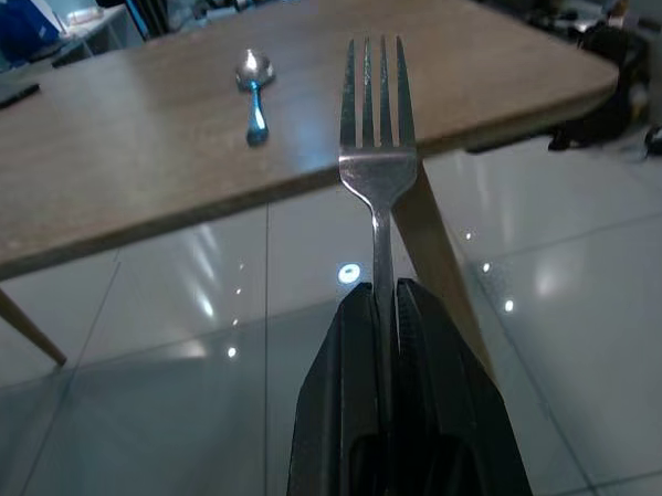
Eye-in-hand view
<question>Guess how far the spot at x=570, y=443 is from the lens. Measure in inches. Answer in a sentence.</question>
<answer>The distance between the lens and the spot at x=570, y=443 is 32.5 in.</answer>
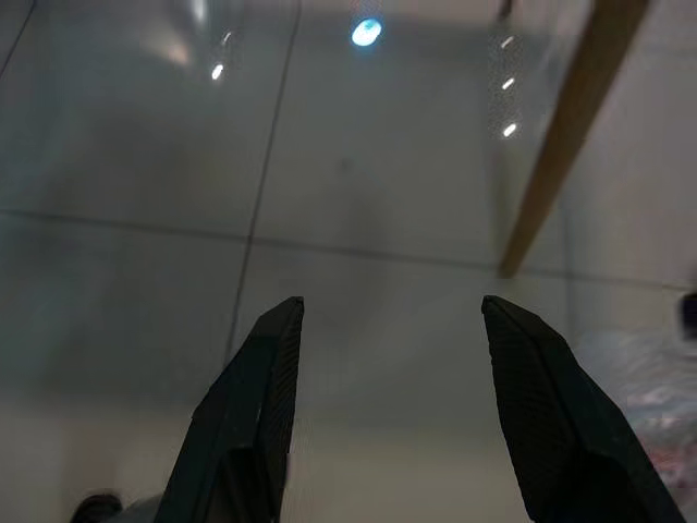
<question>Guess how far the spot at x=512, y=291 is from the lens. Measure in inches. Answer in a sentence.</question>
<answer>The distance between the lens and the spot at x=512, y=291 is 31.2 in.</answer>
